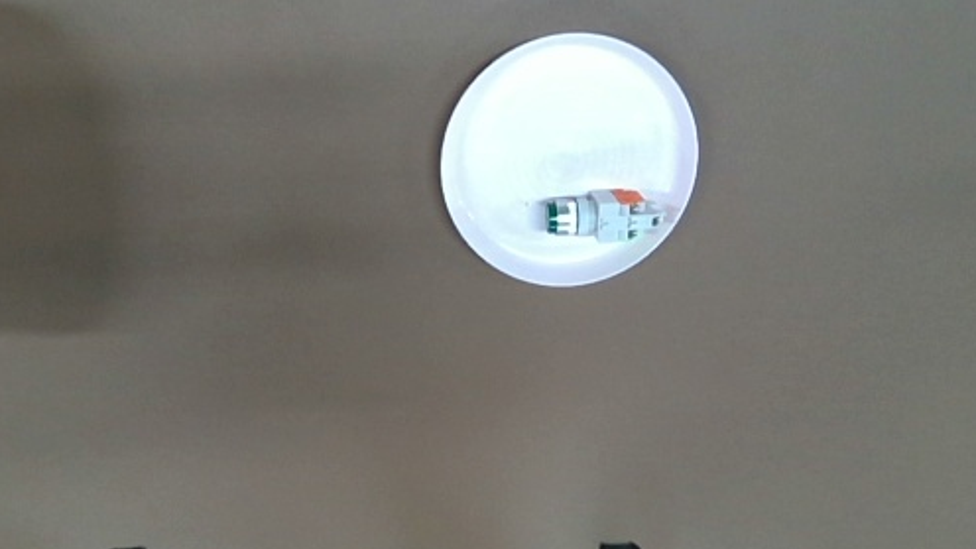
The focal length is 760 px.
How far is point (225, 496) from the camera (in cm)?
67.3
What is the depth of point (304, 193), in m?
0.573
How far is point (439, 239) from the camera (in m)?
0.586
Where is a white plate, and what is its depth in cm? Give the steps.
Location: (575, 113)
Edge pixels: (476, 252), (661, 67)
Span in pixels = √((661 − 476)² + (252 − 67)²) = 262 px
True span ≈ 18.5 cm
Distance from the camera = focal length × true span / span in pixels = 760 × 18.5 / 262 = 53.7 cm
